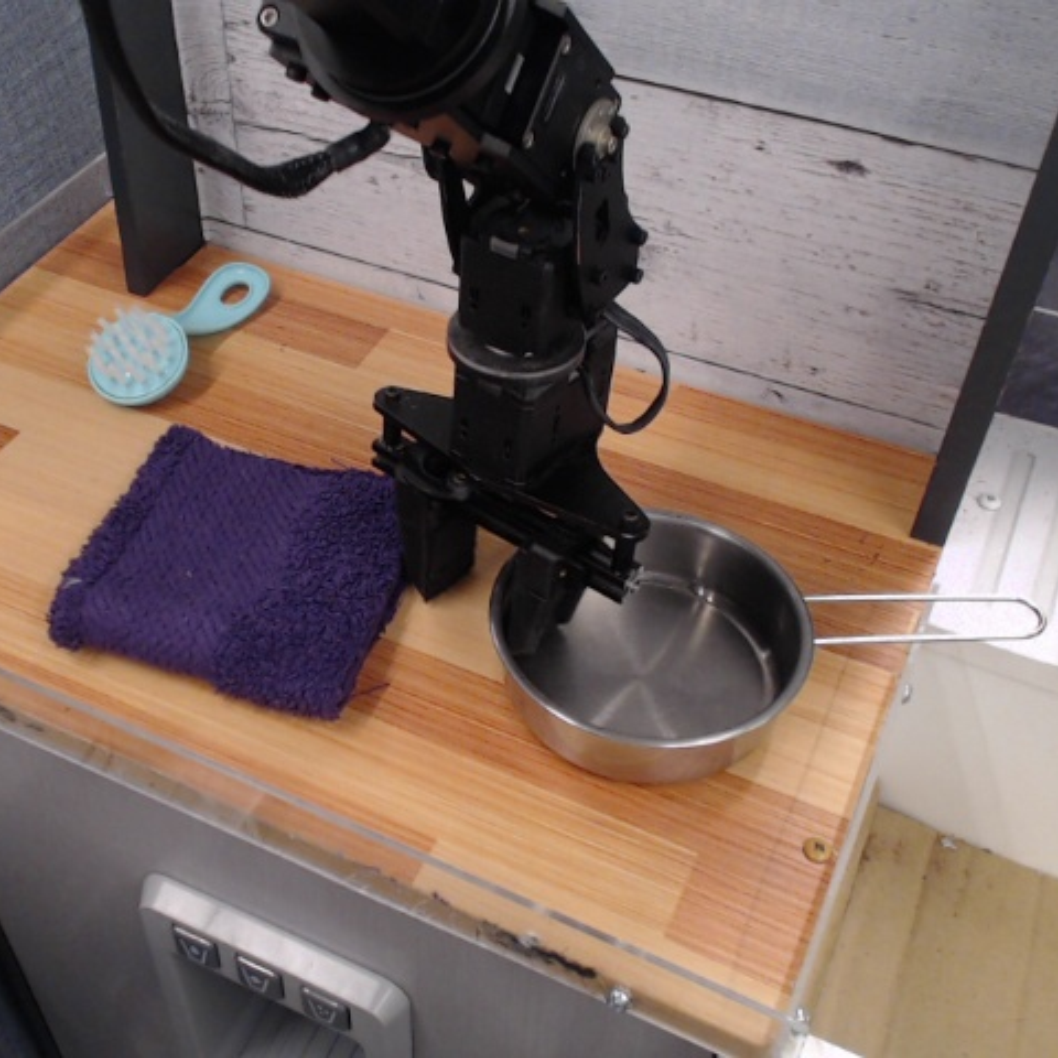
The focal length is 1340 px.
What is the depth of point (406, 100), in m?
0.269
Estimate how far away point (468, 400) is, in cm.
39.3
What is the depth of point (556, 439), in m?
0.401
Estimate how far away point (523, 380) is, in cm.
37.0
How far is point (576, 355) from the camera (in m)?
0.375
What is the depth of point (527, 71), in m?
0.306
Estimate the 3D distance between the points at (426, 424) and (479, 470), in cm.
2.9
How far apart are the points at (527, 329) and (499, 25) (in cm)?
11.3
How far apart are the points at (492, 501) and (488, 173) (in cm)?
12.4
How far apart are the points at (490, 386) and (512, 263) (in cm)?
4.1
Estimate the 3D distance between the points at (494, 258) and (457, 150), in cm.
4.7
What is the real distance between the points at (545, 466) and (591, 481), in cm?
1.5
